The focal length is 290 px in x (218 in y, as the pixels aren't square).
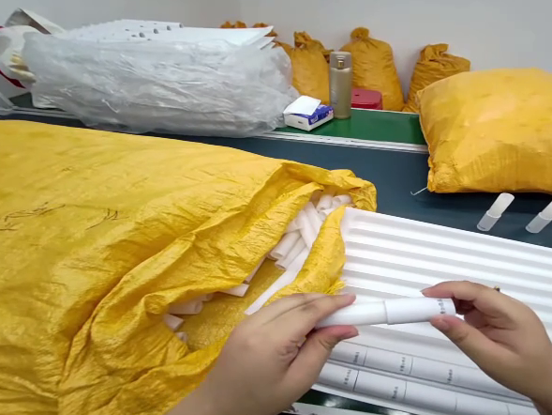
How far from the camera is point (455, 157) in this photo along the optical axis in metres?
0.48

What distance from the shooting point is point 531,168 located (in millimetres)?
435

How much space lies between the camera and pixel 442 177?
495mm

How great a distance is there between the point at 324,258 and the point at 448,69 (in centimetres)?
211.4

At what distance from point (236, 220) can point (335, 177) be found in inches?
6.72

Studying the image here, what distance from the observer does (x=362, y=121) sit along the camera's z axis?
0.91 meters

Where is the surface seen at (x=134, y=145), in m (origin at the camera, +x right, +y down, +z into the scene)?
(-0.237, -0.145, 0.618)

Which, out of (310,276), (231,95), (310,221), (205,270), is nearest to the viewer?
(310,276)

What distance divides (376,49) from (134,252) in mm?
2173

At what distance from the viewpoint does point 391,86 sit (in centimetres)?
195.7

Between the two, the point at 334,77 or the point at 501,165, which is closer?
the point at 501,165

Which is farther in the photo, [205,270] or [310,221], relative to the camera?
[310,221]

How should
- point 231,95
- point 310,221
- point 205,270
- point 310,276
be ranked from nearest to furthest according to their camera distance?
point 310,276
point 205,270
point 310,221
point 231,95

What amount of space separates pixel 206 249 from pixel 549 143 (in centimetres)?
59.7

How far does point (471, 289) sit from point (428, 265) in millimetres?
237

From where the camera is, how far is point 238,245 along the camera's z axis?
42.5 cm

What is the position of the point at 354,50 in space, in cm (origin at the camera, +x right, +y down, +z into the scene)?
(50.6, -134.9, 185.8)

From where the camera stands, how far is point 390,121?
0.91m

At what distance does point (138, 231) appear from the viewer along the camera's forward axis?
0.43 m

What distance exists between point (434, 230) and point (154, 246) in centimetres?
40.2

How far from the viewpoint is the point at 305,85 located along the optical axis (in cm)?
186.4

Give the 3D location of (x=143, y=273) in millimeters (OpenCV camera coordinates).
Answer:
(-139, 98, 383)

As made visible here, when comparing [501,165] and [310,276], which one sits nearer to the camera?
[310,276]
